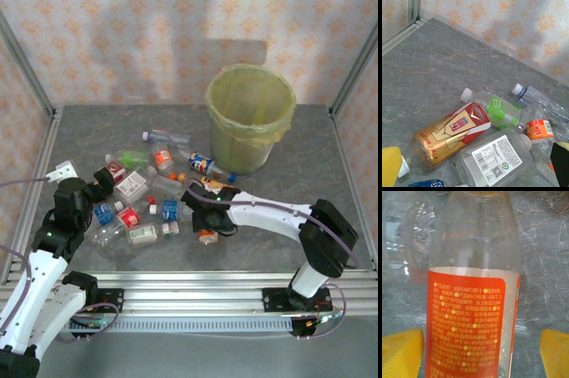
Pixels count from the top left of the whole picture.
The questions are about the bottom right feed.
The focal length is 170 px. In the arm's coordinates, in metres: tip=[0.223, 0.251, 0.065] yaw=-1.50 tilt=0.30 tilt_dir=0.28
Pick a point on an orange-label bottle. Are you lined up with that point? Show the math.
Orange-label bottle: at (472, 301)
Going straight down, the gripper lands at: (482, 336)
Error right in the picture ≈ -0.004 m
Error up in the picture ≈ 0.022 m
Picture right, in the arm's axes = (cos(yaw), sin(yaw)) = (cos(-1.50), sin(-1.50)) = (0.071, -0.997)
Picture up, in the arm's axes = (-sin(yaw), cos(yaw)) = (0.997, 0.071)
Move = error right × picture right + error up × picture up = -0.004 × (0.071, -0.997) + 0.022 × (0.997, 0.071) = (0.022, 0.006) m
Target = tip + move = (0.223, 0.251) + (0.022, 0.006) = (0.245, 0.257) m
Length of the move = √(0.022² + 0.006²) = 0.023 m
Lined up (within 0.02 m)? 0.023 ≥ 0.02, so no
